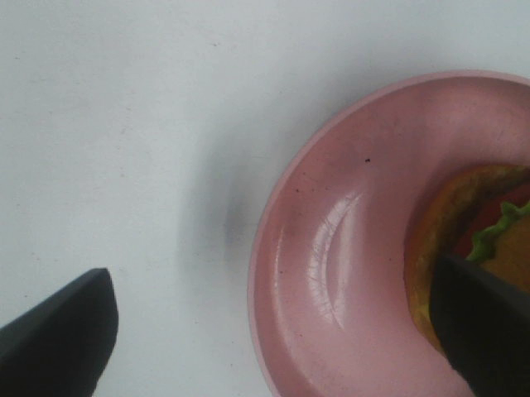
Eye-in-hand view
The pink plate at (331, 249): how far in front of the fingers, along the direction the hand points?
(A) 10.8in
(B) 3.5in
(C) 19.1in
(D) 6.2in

B

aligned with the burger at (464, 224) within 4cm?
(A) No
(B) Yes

A

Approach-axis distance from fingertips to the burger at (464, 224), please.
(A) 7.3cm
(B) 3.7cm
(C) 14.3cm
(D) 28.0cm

A

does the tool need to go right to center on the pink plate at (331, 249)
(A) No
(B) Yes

B

